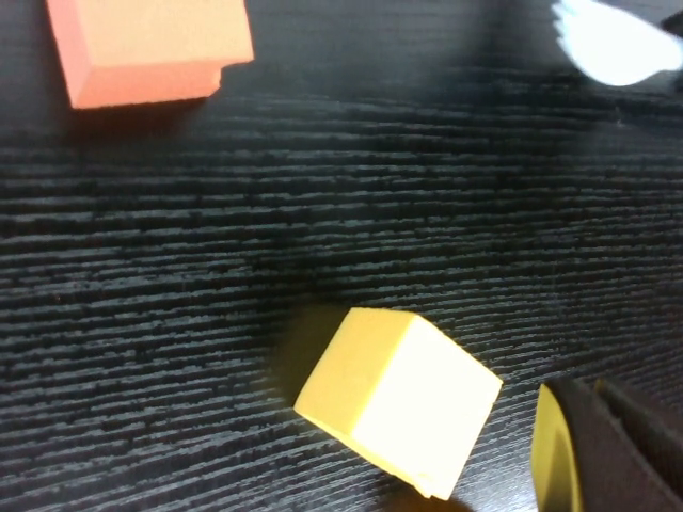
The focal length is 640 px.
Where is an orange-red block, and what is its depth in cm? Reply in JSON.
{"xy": [151, 48], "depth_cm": 14.4}
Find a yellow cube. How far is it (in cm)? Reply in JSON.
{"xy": [400, 410], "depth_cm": 16.5}
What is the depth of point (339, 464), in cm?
20.0
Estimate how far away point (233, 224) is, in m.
0.188
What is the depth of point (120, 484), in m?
0.170
